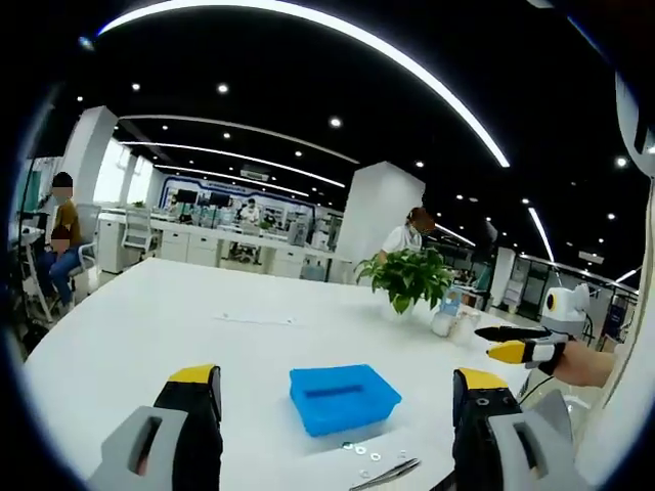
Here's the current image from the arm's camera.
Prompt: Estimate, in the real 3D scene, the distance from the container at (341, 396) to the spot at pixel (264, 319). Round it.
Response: 35 centimeters.

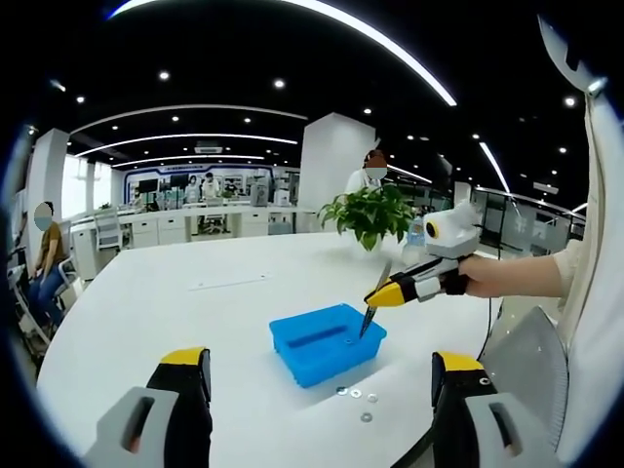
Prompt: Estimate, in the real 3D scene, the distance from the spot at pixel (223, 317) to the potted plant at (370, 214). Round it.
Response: 59 centimeters.

